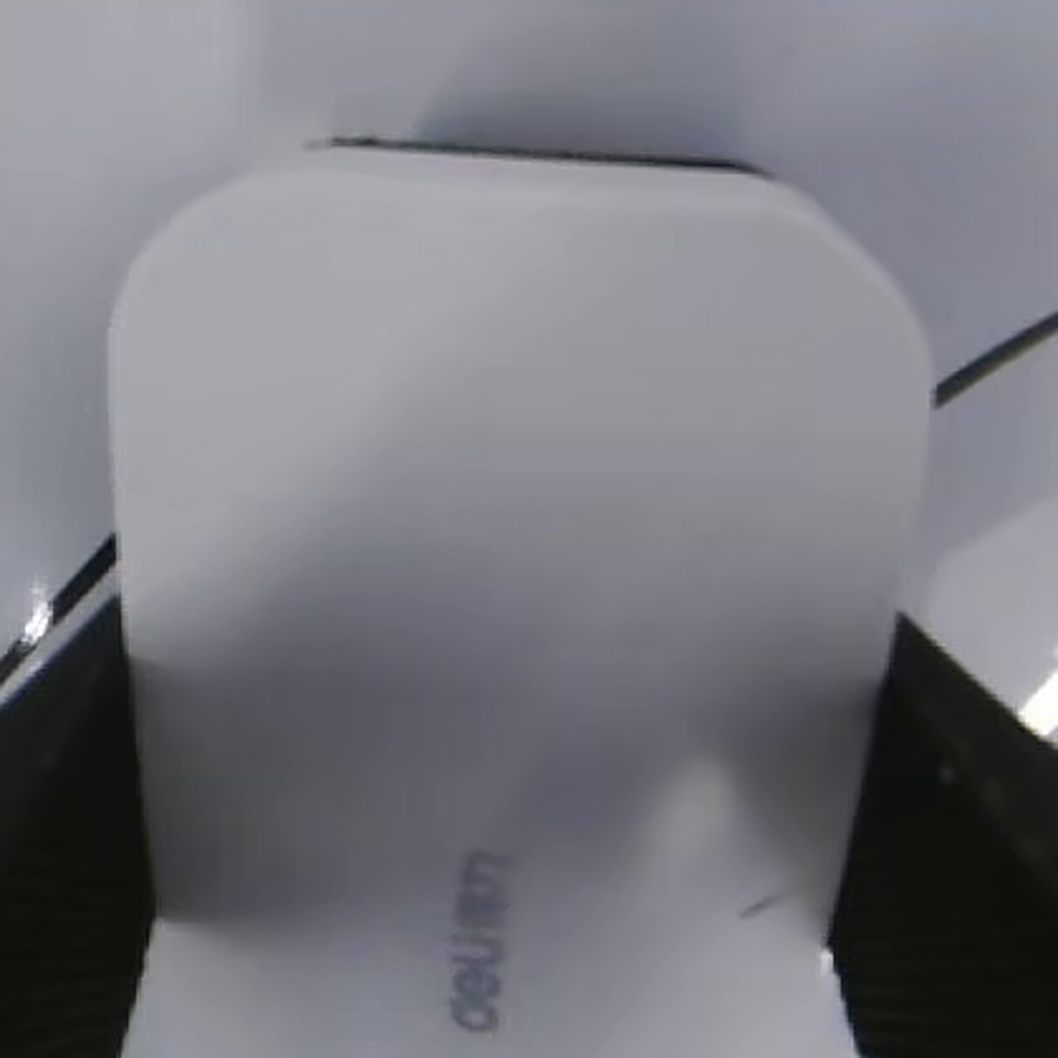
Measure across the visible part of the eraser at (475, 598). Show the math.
Real size ≈ 6.1 cm
Endpoints: (122, 598), (895, 598)
Apparent size = 895 - 122 = 773 px
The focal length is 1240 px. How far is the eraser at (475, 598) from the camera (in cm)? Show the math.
Depth = focal length * real size / apparent size = 1240 * 6.1 / 773 = 9.8 cm
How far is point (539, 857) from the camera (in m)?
0.105
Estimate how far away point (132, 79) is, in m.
0.127
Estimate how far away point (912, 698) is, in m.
0.094
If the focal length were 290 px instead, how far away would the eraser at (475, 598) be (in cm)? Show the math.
Depth = focal length * real size / apparent size = 290 * 6.1 / 773 = 2.3 cm
